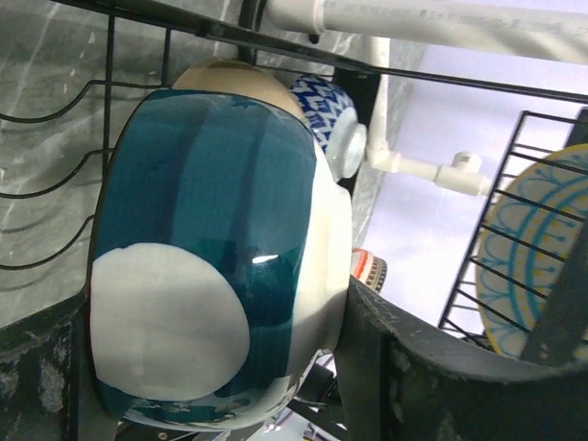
straight-line distance pixel x=281, y=156 to the teal bowl seen at x=215, y=211 = 0.02m
the teal bowl seen at x=215, y=211 range from camera = 0.09m
range to pixel x=275, y=359 = 0.10m
depth of pixel x=502, y=25 = 0.25m
